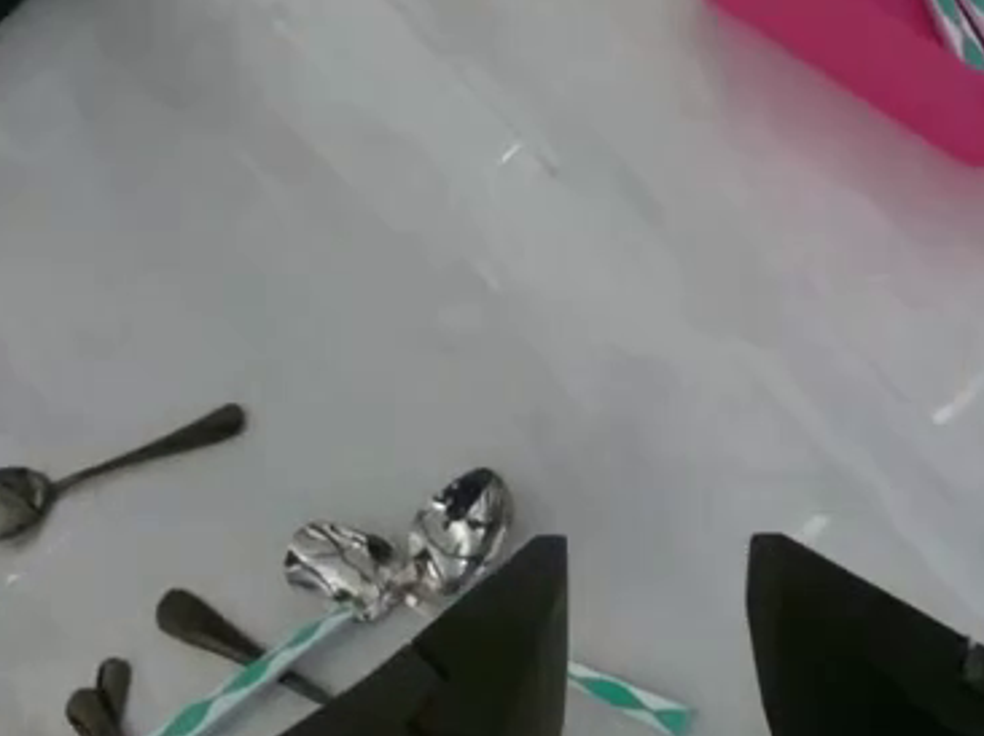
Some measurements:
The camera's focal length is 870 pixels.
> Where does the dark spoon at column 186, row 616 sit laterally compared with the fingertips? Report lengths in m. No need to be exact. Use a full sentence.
To line the gripper up with the dark spoon at column 186, row 616, it needs to move 0.18 m left.
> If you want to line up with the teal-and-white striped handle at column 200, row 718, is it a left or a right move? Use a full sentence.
Relative to my fingers, the teal-and-white striped handle at column 200, row 718 is on my left.
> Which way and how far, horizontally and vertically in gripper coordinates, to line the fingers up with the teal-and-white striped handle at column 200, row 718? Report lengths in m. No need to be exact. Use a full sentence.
The sideways and vertical offset from the gripper's axis to the teal-and-white striped handle at column 200, row 718 is 0.16 m left and 0.19 m down.
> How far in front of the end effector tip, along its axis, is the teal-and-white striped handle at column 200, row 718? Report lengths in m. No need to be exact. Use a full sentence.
The forward offset of the teal-and-white striped handle at column 200, row 718 from the gripper's fingertips along the tool axis is 0.20 m.
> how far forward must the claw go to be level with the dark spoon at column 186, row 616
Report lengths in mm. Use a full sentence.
The forward distance from the fingertips along the tool axis to the dark spoon at column 186, row 616 is 233 mm.
